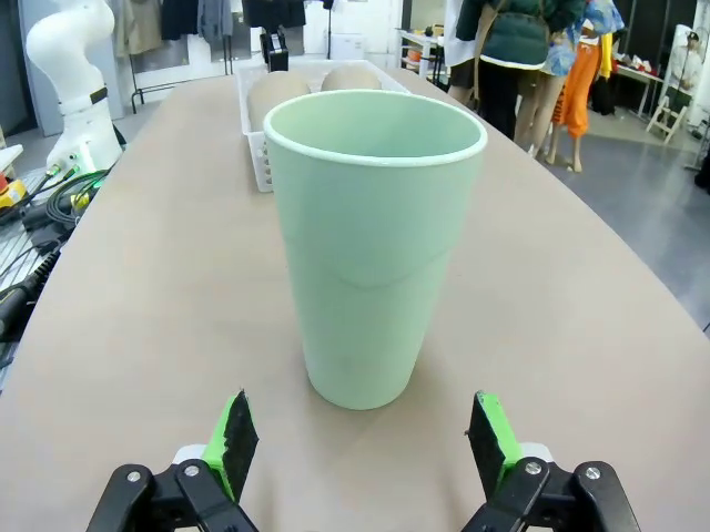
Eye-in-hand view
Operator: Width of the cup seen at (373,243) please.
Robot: roughly 7.3 centimetres
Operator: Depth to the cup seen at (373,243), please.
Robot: It's roughly 14.1 centimetres from the lens.
